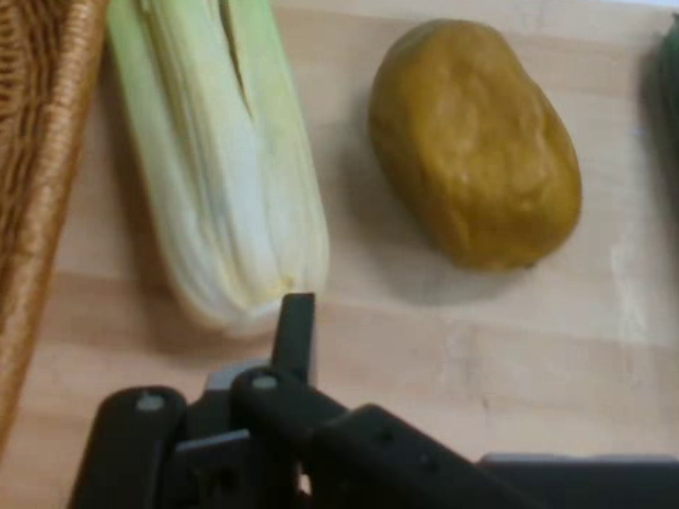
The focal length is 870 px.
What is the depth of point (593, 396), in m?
0.302
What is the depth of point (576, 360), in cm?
30.6
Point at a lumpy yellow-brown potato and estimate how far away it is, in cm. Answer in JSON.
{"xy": [471, 144], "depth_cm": 28.4}
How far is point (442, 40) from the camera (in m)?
0.298
